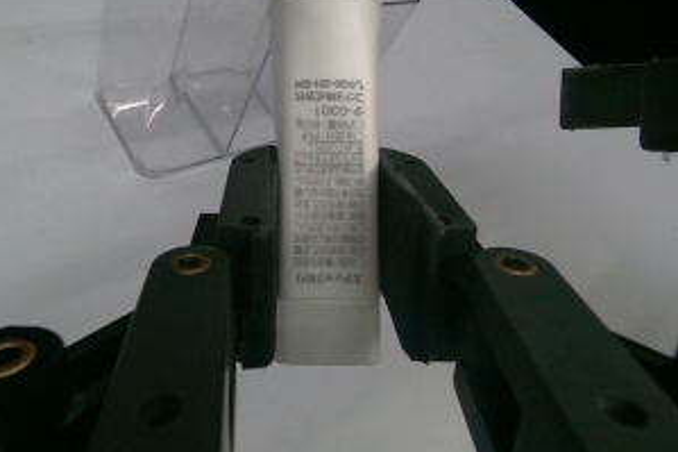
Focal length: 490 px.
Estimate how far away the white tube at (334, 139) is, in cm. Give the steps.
Real size: about 1.9 cm
Edge pixels: (277, 139), (377, 139)
Size in the image = 377 - 277 = 100 px
Depth = focal length * real size / size in the image = 490 * 1.9 / 100 = 9.3 cm
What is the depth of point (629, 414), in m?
0.048
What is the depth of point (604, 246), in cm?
31.9
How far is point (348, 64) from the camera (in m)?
0.091
